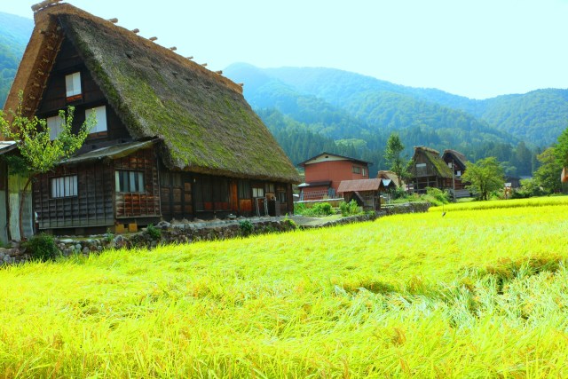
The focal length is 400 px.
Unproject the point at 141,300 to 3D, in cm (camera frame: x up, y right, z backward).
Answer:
(-93, -120, -337)

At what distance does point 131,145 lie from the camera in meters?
11.5

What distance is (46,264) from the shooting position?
241 inches

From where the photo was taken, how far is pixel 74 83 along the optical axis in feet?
45.2

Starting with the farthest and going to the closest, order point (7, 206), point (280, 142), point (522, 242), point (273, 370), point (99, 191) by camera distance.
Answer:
point (280, 142) > point (99, 191) > point (7, 206) > point (522, 242) > point (273, 370)

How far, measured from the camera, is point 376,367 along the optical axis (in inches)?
71.1

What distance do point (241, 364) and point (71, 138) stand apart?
368 inches

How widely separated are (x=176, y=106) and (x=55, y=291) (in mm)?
11546

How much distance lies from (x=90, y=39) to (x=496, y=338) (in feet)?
47.3

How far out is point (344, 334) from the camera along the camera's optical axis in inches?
84.7

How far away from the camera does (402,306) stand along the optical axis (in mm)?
2896

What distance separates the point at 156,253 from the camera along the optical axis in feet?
21.0

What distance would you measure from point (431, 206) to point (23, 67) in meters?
26.1

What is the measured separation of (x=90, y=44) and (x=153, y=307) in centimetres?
1235

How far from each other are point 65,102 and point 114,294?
1270 centimetres

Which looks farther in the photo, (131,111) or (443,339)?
(131,111)

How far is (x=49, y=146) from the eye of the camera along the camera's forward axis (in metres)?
8.52

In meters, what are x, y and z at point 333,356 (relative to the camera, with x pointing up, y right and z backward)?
(-0.77, 0.23, -1.85)

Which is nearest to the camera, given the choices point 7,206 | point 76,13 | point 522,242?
point 522,242

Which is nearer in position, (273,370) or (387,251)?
(273,370)

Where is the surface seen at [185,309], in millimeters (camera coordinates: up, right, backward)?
(-868, -717, -2904)

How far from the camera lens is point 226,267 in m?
4.66
